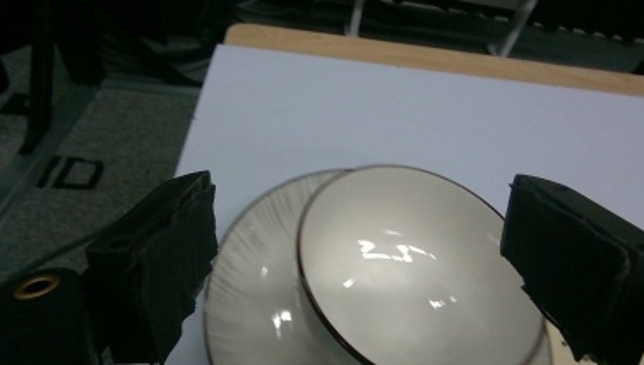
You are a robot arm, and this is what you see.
Question: Estimate how far from the lens the plate at <249, 305> is.
Answer: 0.203 m

Question: What is the distance between the camera and the bowl at <417, 266>?
Answer: 0.235 m

Question: camera to point <148, 153> distance pls
Answer: 1.128 m

Question: Depth to point <155, 256>, please.
Answer: 0.068 m

Question: Of point <242, 36> and point <264, 161>, which sits deeper in the scene?
Answer: point <242, 36>

